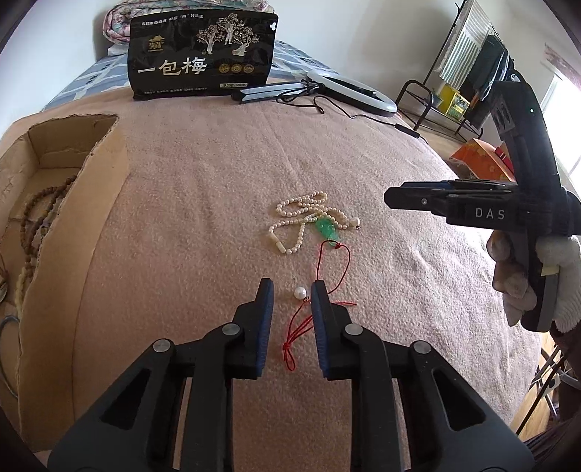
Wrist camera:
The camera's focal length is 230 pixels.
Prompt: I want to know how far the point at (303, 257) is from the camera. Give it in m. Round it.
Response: ~0.18 m

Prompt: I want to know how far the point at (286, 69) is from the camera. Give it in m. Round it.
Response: ~0.56 m

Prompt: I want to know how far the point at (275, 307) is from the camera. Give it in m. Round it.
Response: ~0.15 m

